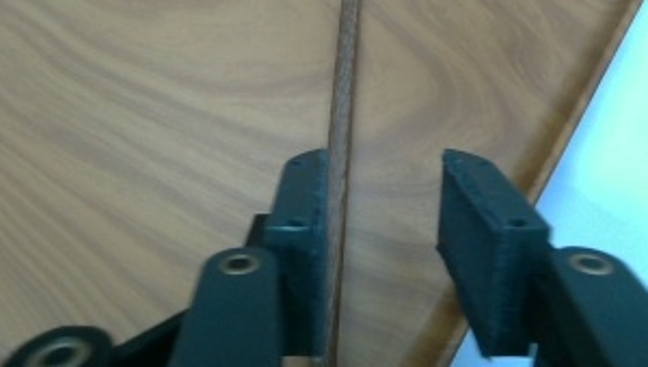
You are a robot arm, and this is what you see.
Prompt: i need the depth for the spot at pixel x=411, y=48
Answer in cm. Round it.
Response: About 16 cm from the camera.

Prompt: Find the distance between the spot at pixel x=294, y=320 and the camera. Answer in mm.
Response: It's roughly 78 mm from the lens.

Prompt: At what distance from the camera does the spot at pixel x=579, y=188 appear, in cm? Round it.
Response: Maybe 14 cm.

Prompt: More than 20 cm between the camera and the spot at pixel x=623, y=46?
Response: Nope.

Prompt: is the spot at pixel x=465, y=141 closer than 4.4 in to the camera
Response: Nope.

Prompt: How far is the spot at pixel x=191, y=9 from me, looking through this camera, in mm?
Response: About 169 mm from the camera.

